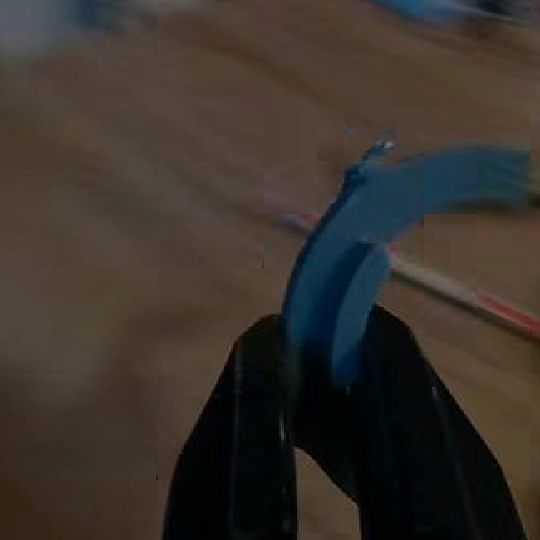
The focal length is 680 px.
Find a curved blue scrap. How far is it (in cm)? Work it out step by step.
Position in the image: (343, 261)
Edge pixels: (287, 341), (476, 147)
Size in the image = sqrt((476 - 287)^2 + (341 - 147)^2) = 271 px
Real size ≈ 3.7 cm
Distance = focal length * real size / size in the image = 680 * 3.7 / 271 = 9.3 cm
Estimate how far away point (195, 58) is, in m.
0.405
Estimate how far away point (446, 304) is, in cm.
29.5
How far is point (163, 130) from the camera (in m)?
0.349
